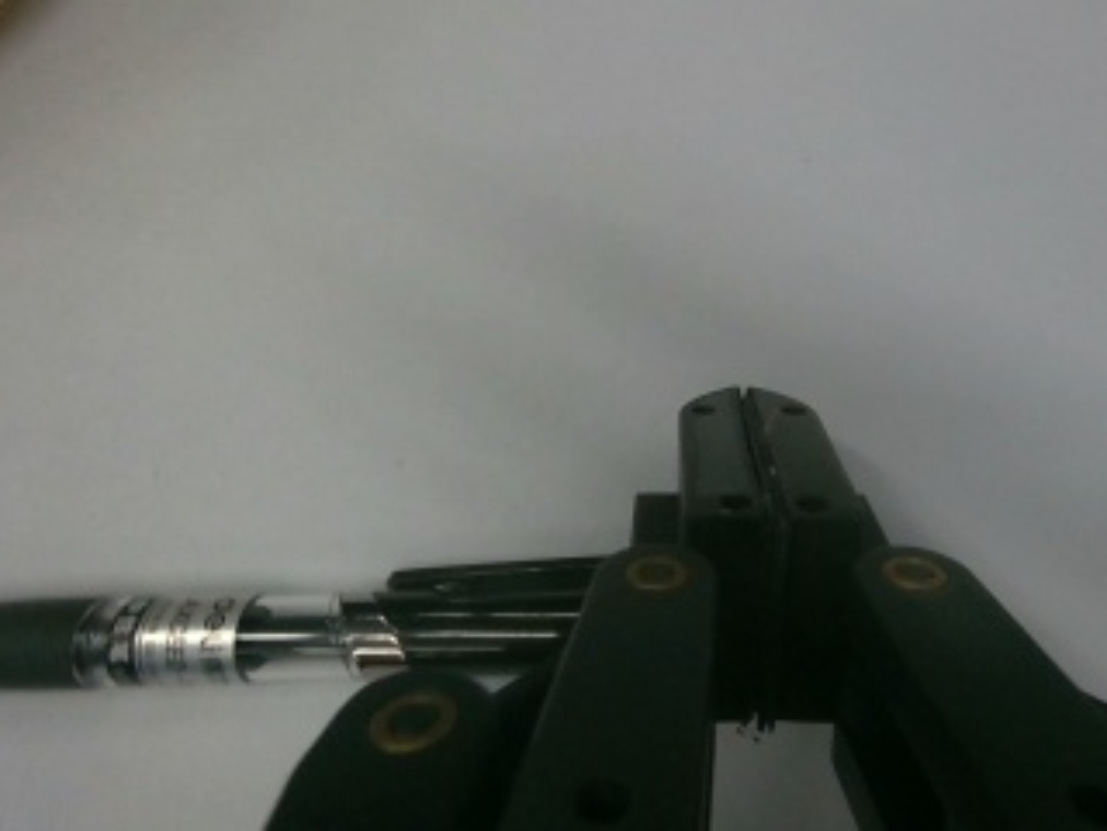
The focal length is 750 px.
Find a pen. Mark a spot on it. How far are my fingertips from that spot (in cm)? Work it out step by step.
Where the fingertips would meet: pixel (726, 458), depth ≈ 11.2 cm
Pen: pixel (482, 618), depth ≈ 8.6 cm
Ahead = object depth - fingertip depth = 8.6 - 11.2 = -2.6 cm
Right of the fingertips ≈ -3.0 cm
Down from the fingertips ≈ 1.7 cm
Distance = √(ahead² + right² + down²) = √((-2.6)² + (-3.0)² + 1.7²) = 4.3 cm
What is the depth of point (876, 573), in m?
0.072
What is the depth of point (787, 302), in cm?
12.8
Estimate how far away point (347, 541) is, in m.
0.112
